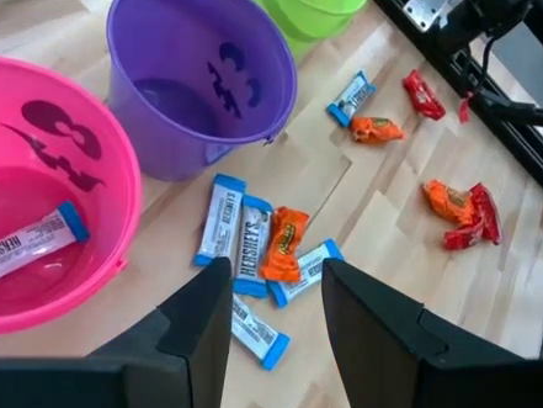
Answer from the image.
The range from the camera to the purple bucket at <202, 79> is 39.0 cm.
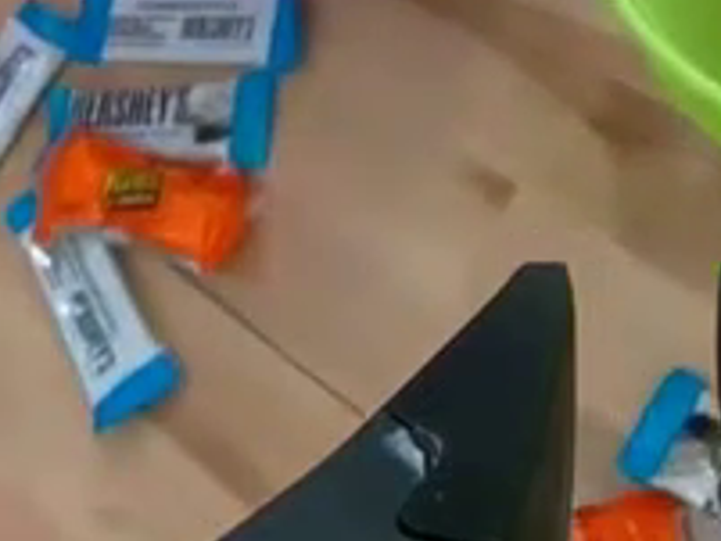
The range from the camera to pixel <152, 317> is 41.9 cm.
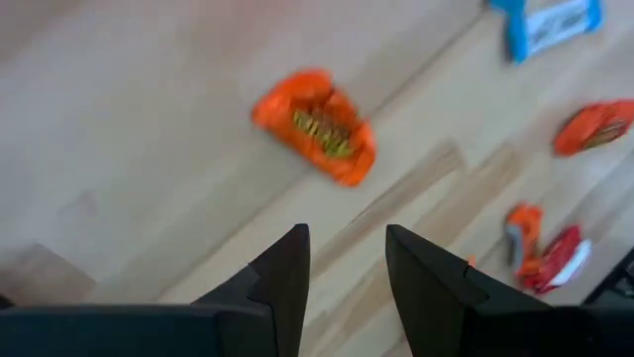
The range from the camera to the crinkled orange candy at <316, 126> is 19.4 cm.
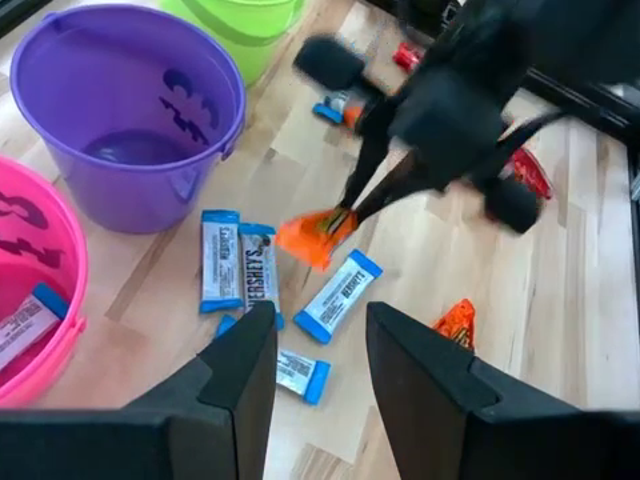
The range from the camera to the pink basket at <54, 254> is 27.5 cm.
